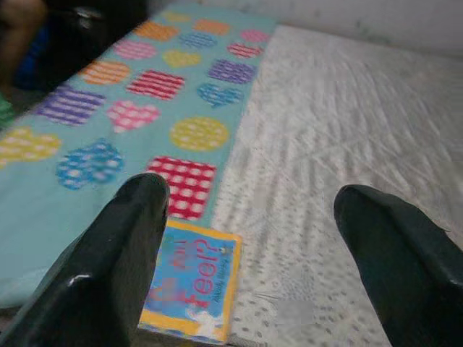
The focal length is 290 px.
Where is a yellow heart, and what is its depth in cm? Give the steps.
Location: (176, 58)
Opposite edges: (163, 58), (200, 58)
Apparent size = 200 - 163 = 37 px
True size ≈ 11.6 cm
Distance from the camera = focal length * true size / apparent size = 290 * 11.6 / 37 = 90.9 cm
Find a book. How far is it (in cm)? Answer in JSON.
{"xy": [189, 303], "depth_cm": 38.5}
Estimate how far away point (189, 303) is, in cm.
38.5
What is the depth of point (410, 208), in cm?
7.6
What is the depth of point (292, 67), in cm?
98.8
